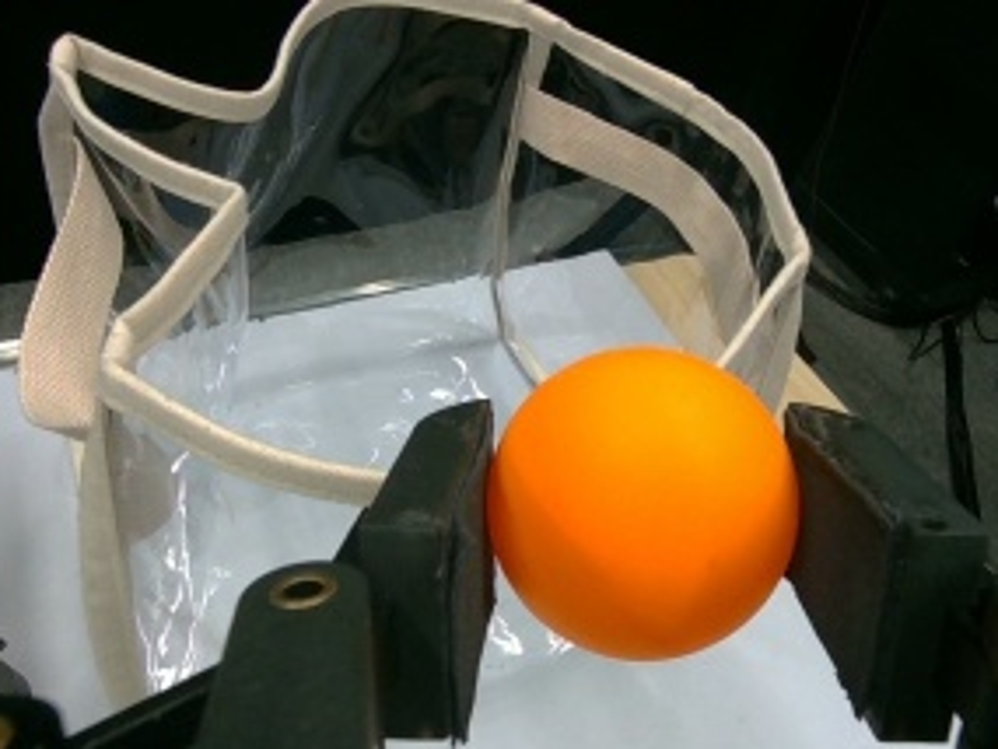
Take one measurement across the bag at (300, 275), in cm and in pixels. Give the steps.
Physical span: about 25.9 cm
Edge pixels: (23, 404), (700, 91)
Span in pixels = sqrt((700 - 23)^2 + (404 - 91)^2) = 746 px
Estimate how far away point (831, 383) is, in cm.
147.9
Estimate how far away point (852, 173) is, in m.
1.520
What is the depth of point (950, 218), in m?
1.485
